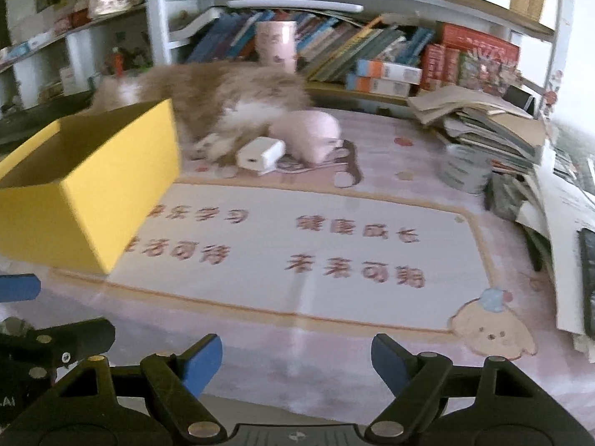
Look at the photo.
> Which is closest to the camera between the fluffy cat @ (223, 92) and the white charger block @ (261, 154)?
The white charger block.
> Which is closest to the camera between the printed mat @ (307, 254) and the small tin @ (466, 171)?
The printed mat.
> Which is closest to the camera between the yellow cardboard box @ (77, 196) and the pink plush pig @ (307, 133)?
The yellow cardboard box.
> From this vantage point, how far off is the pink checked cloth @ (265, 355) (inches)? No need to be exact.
10 in.
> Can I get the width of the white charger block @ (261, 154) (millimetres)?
53 mm.
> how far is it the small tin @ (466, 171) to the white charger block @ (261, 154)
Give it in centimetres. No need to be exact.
30 cm.
